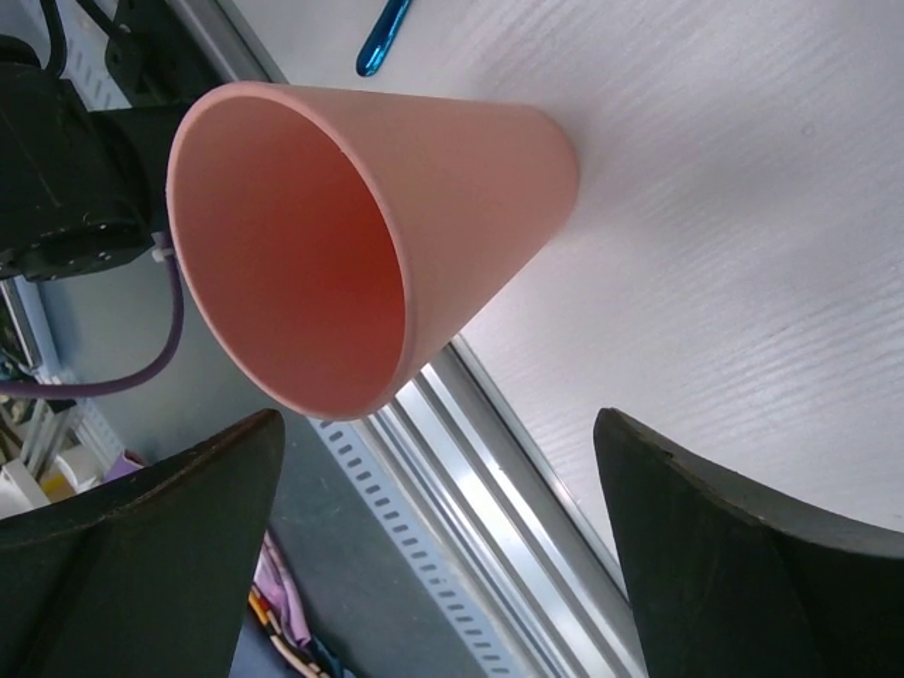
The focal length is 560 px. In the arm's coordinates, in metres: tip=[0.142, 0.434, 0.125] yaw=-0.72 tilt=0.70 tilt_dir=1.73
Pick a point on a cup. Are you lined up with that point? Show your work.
Cup: pixel (349, 225)
Spot straight below the gripper: (583, 295)
Gap right in the picture ≈ -0.061 m
Gap up in the picture ≈ 0.036 m
Picture right, in the arm's axes = (cos(yaw), sin(yaw)) = (cos(-0.72), sin(-0.72)) = (0.752, -0.659)
Picture up, in the arm's axes = (-sin(yaw), cos(yaw)) = (0.659, 0.752)
Move = gap right × picture right + gap up × picture up = -0.061 × (0.752, -0.659) + 0.036 × (0.659, 0.752) = (-0.022, 0.067) m
New position = tip + move = (0.142, 0.434) + (-0.022, 0.067) = (0.120, 0.501) m
Length of the move = √((-0.022)² + 0.067²) = 0.071 m
Lined up (within 0.02 m)? 0.071 ≥ 0.02, so no
